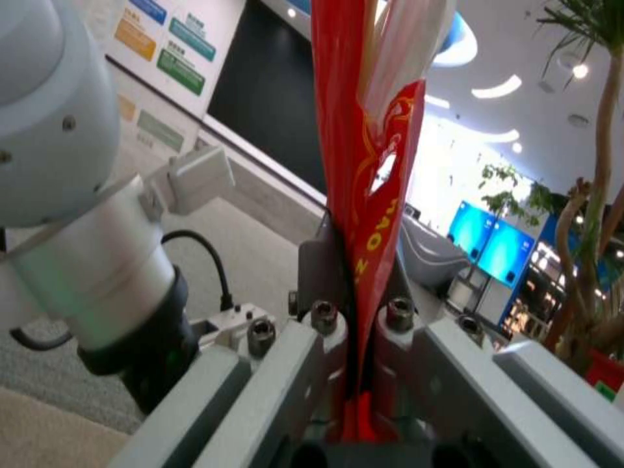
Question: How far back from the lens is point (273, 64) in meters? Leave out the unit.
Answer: 7.13

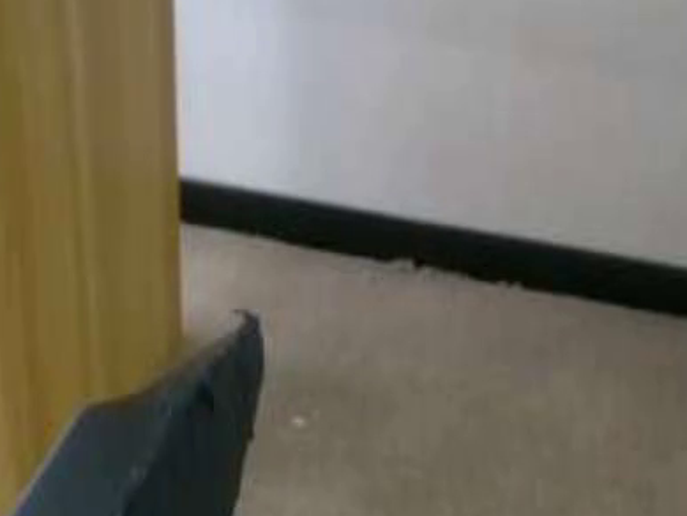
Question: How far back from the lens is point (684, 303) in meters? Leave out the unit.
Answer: 1.10

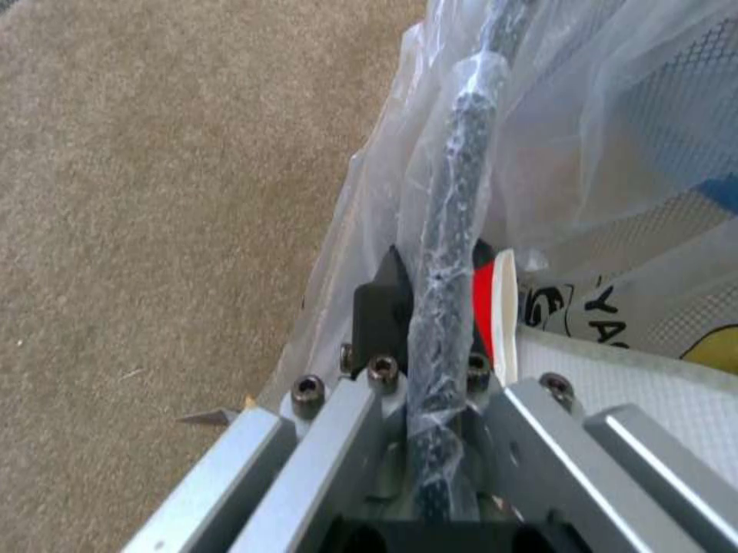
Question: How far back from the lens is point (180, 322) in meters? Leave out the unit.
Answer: 0.31

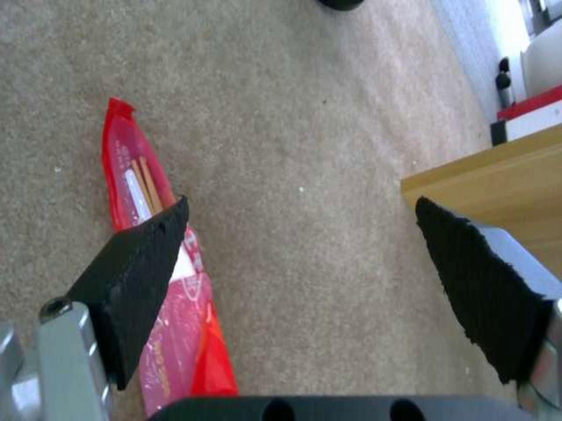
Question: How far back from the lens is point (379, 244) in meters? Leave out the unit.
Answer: 0.47

